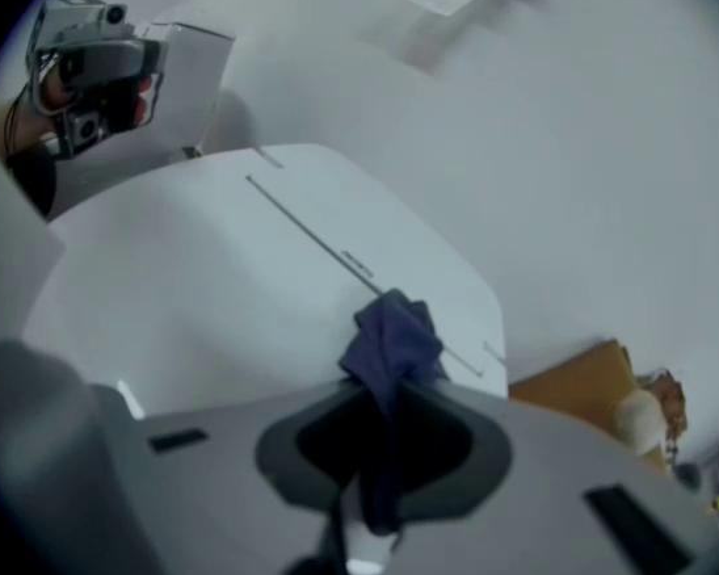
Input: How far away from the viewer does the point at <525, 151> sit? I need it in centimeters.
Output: approx. 24.1 cm
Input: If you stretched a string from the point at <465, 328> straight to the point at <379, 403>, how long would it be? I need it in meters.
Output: approx. 0.145 m
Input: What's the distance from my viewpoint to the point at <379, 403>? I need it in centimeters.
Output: approx. 9.6 cm
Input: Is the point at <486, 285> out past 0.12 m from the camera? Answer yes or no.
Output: yes
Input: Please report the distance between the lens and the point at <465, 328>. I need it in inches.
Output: approx. 7.7 in
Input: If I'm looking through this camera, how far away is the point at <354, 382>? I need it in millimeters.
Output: approx. 99 mm
